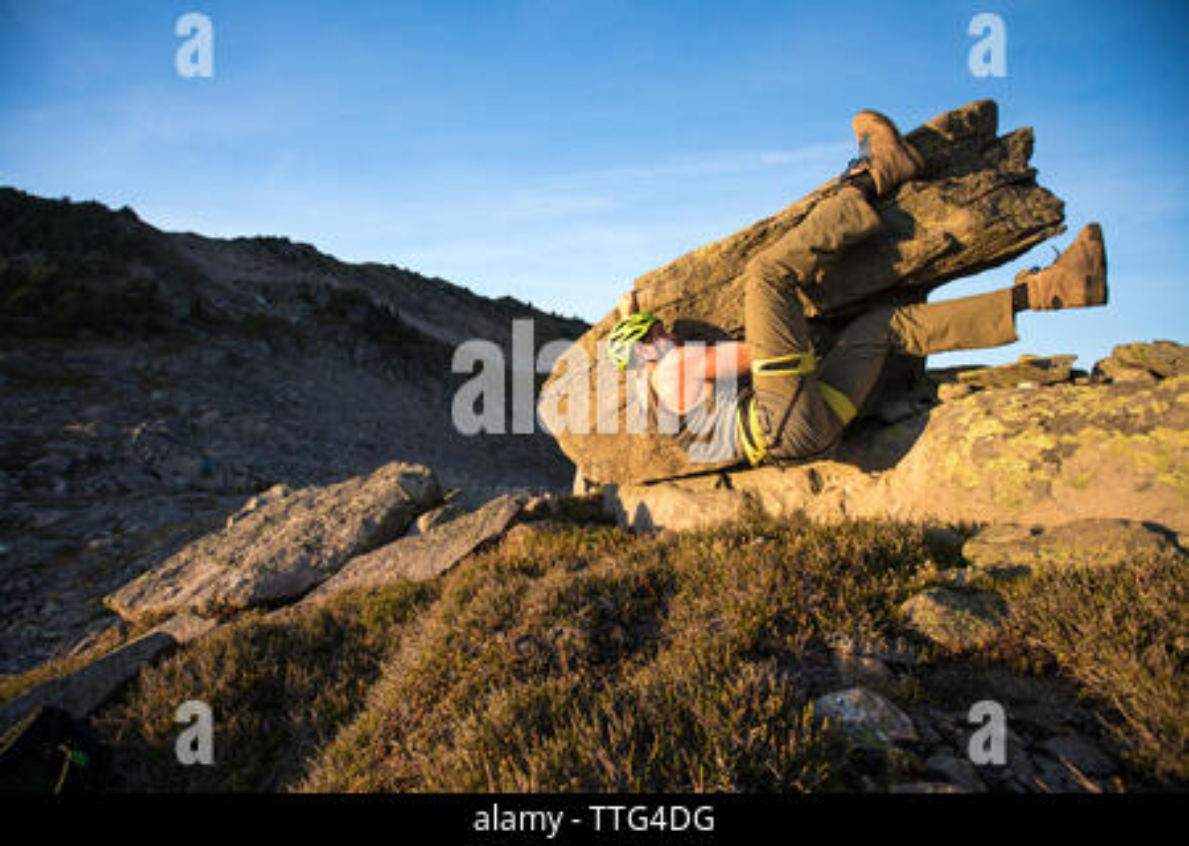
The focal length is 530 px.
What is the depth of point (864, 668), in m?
3.035
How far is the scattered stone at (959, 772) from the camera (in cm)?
231.2
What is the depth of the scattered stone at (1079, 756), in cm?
236.5
